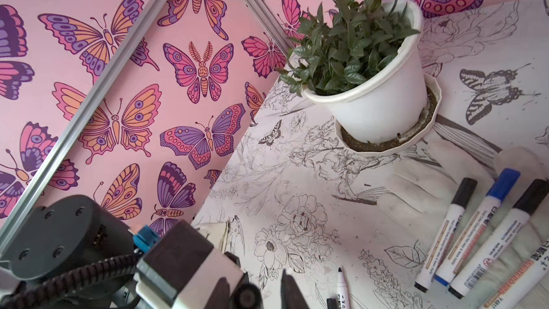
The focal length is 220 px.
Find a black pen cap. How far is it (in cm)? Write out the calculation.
Pixel: (467, 186)
Opposite edges: (458, 205), (471, 178)
Span in pixels = sqrt((471 - 458)^2 + (205 - 178)^2) = 30 px
Real span: about 3.4 cm
Depth = focal length * real span / span in pixels = 220 * 3.4 / 30 = 24.9 cm
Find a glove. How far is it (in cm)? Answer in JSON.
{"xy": [422, 188], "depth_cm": 29.9}
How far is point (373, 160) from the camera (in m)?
0.373
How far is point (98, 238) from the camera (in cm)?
14.8
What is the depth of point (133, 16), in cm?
55.6
